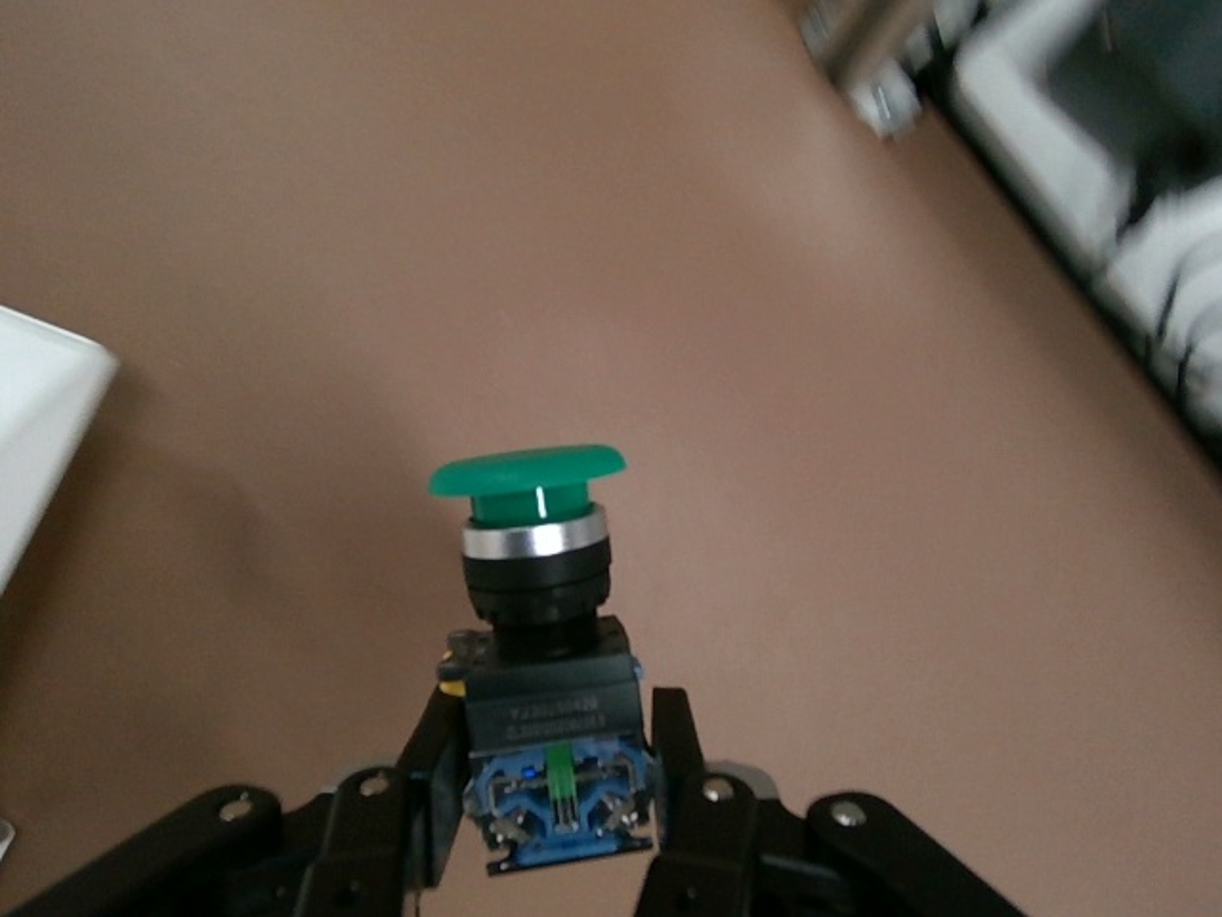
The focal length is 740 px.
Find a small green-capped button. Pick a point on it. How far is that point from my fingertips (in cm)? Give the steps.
Where the fingertips would meet: pixel (567, 730), depth ~ 16.4 cm
Small green-capped button: pixel (537, 486), depth ~ 14.4 cm
Ahead = object depth - fingertip depth = 14.4 - 16.4 = -2.0 cm
Right of the fingertips ~ -0.4 cm
Down from the fingertips ~ -5.5 cm
Straight-line distance = sqrt(ahead**2 + right**2 + down**2) = sqrt((-2.0)**2 + (-0.4)**2 + (-5.5)**2) = 5.9 cm
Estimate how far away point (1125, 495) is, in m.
0.418
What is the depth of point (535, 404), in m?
0.380
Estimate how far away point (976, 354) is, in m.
0.411
